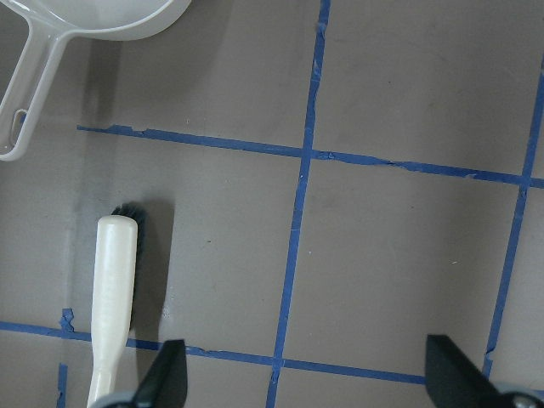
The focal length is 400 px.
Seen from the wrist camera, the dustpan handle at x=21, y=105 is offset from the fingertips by twenty-four centimetres to the left.
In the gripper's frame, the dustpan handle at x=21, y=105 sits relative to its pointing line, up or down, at twelve centimetres up.
